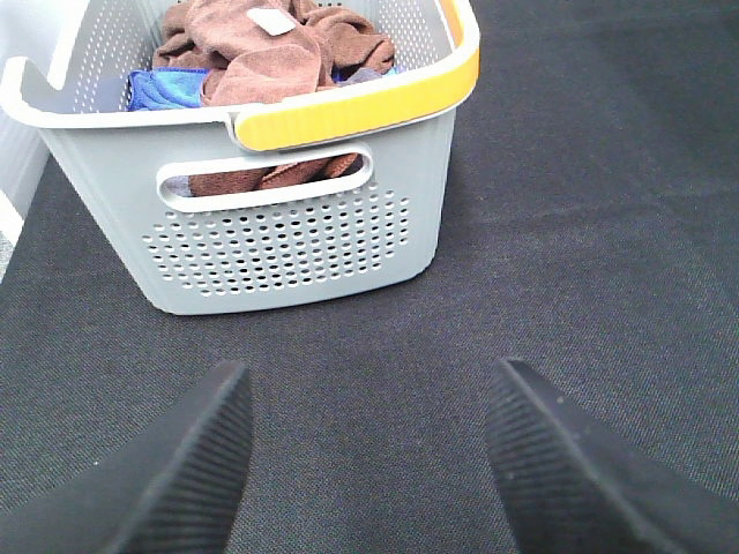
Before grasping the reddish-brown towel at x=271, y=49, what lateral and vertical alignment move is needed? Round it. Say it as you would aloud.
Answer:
Seven centimetres to the left; six centimetres up.
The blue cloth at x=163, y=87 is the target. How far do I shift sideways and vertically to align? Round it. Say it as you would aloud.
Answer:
Seventeen centimetres to the left; three centimetres up.
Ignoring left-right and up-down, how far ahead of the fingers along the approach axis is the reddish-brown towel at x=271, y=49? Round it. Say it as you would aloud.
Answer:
Forty centimetres.
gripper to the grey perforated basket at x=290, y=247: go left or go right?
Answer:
Left.
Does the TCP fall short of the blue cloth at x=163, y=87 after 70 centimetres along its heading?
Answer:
No.
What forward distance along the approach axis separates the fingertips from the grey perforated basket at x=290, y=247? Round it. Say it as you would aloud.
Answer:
Twenty-five centimetres.
